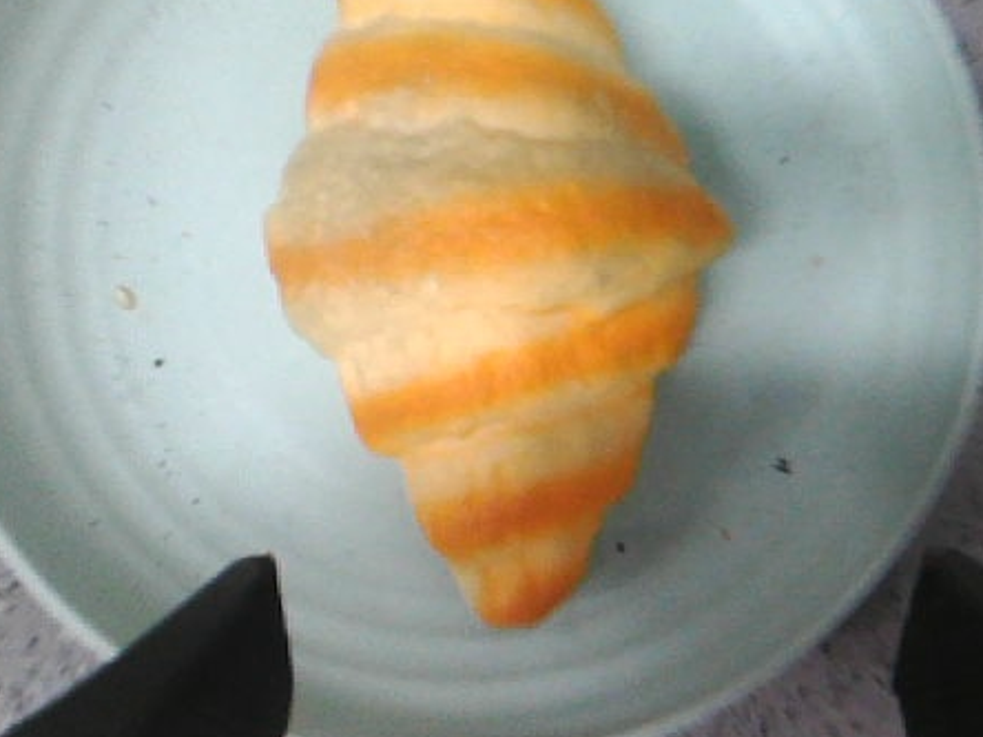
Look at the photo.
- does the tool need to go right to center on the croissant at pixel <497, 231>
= no
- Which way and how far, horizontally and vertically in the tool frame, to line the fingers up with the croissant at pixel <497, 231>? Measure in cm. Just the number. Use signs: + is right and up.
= (-1.8, 2.8)
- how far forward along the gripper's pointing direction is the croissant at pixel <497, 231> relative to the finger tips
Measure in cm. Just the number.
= 6.6
